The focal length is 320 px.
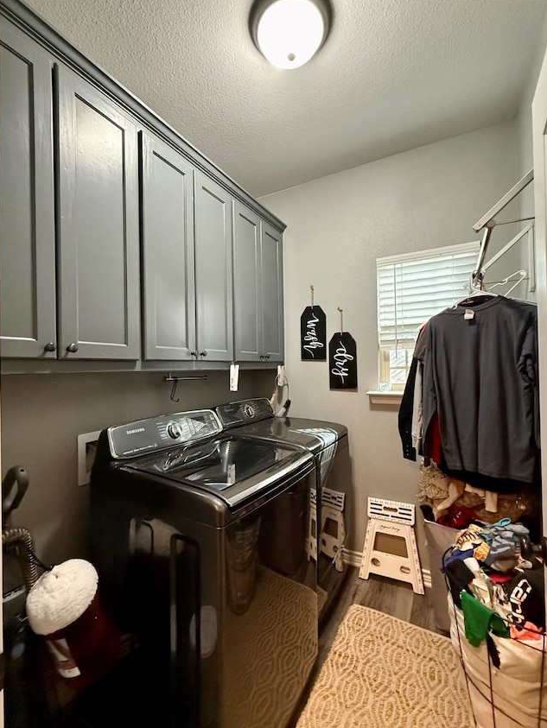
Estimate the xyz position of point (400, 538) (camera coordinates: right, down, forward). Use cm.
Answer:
(85, 117, 211)

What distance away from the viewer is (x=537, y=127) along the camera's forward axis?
811 millimetres

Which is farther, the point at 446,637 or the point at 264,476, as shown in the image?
the point at 446,637

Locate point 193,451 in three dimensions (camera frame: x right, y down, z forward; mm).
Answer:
(-377, 416, 1500)

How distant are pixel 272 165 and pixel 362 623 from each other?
2.92 metres

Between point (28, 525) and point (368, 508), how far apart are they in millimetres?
1938

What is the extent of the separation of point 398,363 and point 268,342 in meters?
0.92

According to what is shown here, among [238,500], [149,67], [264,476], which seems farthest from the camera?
[149,67]

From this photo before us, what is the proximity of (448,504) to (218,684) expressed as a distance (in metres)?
1.29

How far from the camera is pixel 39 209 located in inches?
39.0

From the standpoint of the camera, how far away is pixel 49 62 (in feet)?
3.37

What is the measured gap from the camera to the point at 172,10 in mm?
1231

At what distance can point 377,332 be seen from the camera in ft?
7.33

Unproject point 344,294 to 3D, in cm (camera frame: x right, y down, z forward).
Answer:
(53, -51, 235)

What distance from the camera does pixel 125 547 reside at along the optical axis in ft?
3.85

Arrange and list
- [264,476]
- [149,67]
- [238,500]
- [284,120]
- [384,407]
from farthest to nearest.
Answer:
[384,407] → [284,120] → [149,67] → [264,476] → [238,500]

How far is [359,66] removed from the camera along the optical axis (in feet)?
4.86

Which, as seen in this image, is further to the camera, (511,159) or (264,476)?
(511,159)

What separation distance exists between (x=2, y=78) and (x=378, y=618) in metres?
2.78

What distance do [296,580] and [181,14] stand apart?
2340mm

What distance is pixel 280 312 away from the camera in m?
2.48

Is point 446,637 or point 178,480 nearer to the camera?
point 178,480

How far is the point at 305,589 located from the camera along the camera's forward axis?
142 cm
